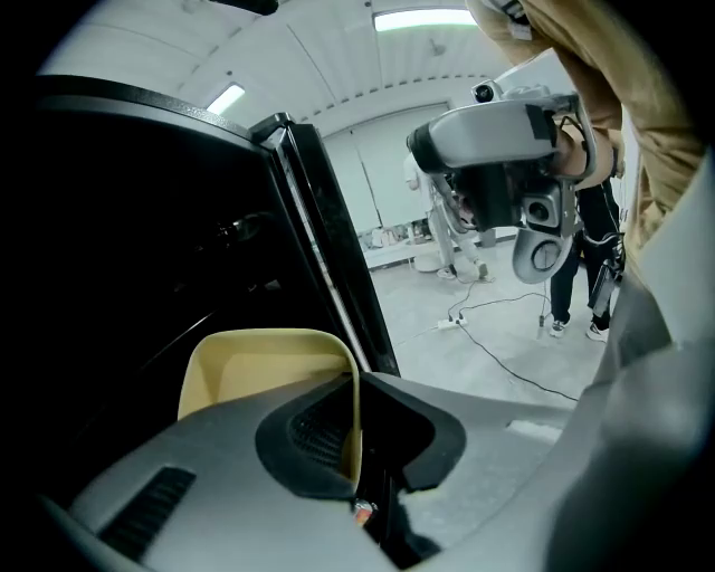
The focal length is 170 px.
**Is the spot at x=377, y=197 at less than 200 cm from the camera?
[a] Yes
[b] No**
[b]

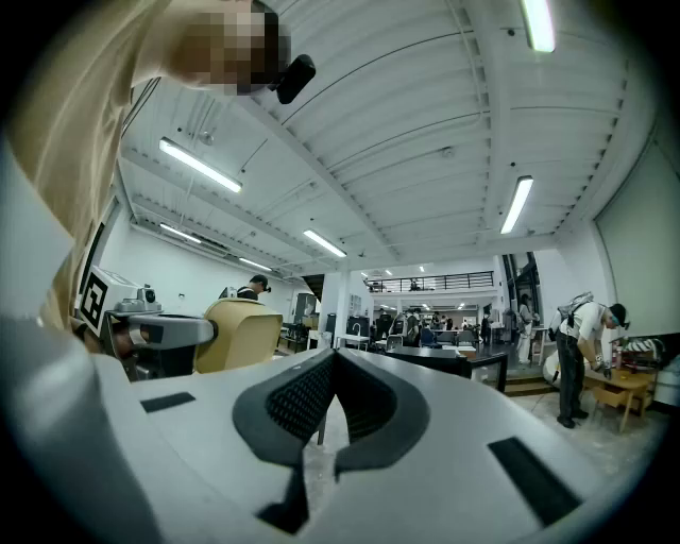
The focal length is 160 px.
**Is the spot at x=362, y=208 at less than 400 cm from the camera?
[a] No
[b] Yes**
[b]

